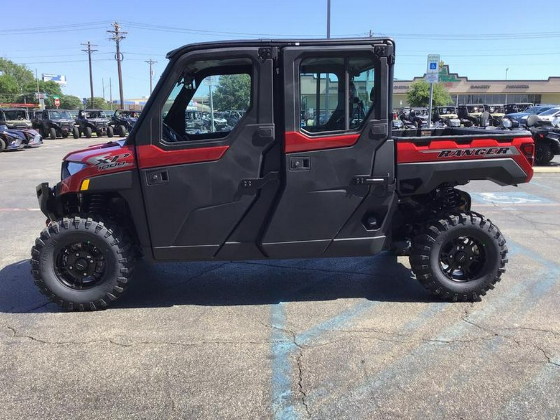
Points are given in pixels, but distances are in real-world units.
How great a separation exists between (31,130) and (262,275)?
70.0 feet

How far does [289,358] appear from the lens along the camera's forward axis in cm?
319

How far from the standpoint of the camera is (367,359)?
3.16 m

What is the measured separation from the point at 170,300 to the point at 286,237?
132cm

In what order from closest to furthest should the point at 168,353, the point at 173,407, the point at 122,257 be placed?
the point at 173,407 < the point at 168,353 < the point at 122,257

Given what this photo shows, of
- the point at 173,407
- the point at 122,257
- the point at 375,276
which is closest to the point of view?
the point at 173,407

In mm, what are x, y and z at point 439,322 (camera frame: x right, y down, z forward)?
(1322, 928, 3725)

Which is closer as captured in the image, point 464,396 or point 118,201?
point 464,396

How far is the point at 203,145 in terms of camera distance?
11.9 ft

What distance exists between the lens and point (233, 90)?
147 inches

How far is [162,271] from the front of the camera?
505 cm

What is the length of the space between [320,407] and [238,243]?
161 cm

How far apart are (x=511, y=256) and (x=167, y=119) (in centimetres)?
431

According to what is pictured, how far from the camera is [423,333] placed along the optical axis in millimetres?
3531

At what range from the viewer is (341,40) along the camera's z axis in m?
3.57

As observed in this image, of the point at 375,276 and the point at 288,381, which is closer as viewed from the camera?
the point at 288,381

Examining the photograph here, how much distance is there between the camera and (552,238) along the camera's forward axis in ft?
20.2

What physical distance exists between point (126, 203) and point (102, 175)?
34cm

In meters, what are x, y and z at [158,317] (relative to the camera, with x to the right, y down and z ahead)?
(-1.05, 0.92, 3.88)

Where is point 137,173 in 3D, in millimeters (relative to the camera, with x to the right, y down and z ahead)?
(-1167, -296, 3689)

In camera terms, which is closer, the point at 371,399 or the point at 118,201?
the point at 371,399

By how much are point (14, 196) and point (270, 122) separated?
8415mm

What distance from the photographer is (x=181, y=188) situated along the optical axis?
12.1 feet
